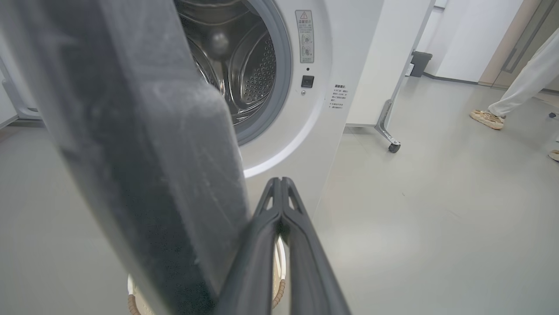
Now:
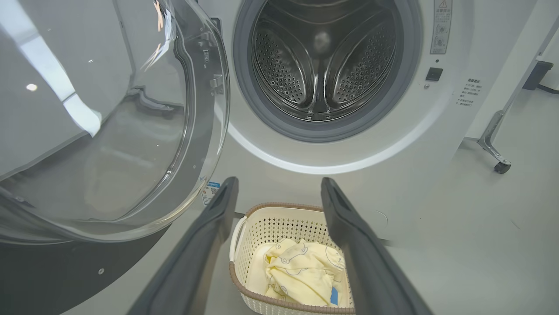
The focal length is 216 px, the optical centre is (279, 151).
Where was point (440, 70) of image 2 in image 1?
[312, 77]
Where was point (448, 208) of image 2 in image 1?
[352, 190]
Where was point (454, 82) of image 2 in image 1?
[325, 88]
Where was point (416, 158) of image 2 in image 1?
[306, 157]
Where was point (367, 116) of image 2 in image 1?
[256, 123]
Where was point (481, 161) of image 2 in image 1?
[379, 143]
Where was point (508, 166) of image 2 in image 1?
[398, 146]
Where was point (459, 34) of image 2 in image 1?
[322, 44]
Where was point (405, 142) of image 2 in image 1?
[295, 144]
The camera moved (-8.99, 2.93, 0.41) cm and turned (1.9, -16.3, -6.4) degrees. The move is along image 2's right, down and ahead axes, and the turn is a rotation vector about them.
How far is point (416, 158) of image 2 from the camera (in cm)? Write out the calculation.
Same point in image 1: (306, 157)
Lens distortion: small
With the camera's turn undone = (306, 157) rotated by (-1.9, 16.3, 6.4) degrees = (371, 172)
Parallax in x = 371 - 416 = -45 px
Pixels from centre = 371 - 279 = 92 px
Depth = (focal length · move right - pixels from centre · move ahead) / parallax = (216 · (-8.99) - 92 · 0.41) / (-45) = (-1941.84 - 37.72) / (-45) = -1979.56 / (-45) = 44.0 cm
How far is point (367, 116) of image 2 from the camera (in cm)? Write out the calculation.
Same point in image 1: (256, 123)
Lens distortion: small
With the camera's turn undone = (256, 123) rotated by (-1.9, 16.3, 6.4) degrees = (321, 131)
Parallax in x = 321 - 367 = -46 px
Pixels from centre = 321 - 279 = 42 px
Depth = (focal length · move right - pixels from centre · move ahead) / parallax = (216 · (-8.99) - 42 · 0.41) / (-46) = (-1941.84 - 17.22) / (-46) = -1959.06 / (-46) = 42.6 cm
